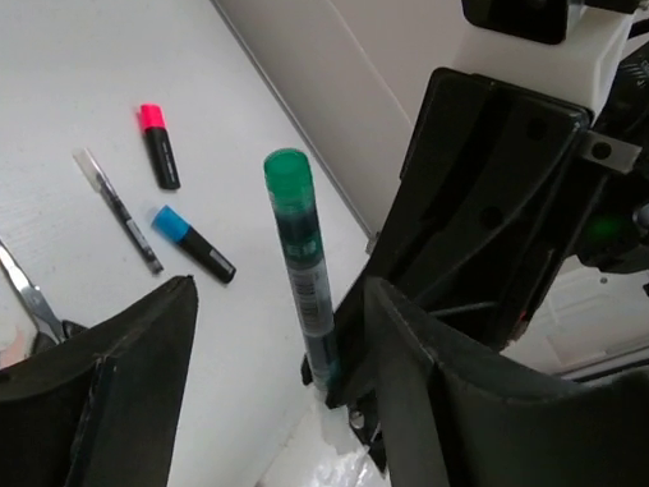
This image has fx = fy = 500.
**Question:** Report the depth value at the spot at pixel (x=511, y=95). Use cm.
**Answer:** 18 cm

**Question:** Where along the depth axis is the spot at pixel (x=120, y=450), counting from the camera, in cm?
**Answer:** 9 cm

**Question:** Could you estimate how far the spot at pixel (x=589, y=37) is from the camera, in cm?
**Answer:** 17 cm

